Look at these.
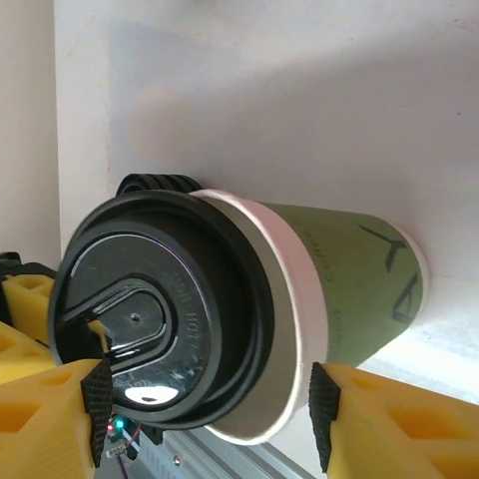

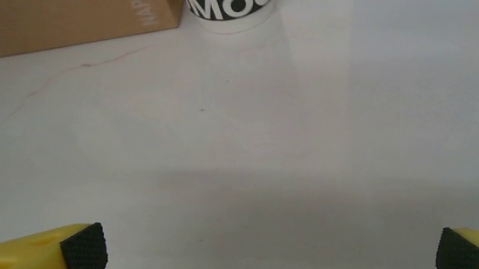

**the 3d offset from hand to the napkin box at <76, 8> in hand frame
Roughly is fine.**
left by 13 cm / up by 4 cm / forward by 17 cm

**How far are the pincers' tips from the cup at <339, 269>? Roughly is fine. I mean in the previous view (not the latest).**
6 cm

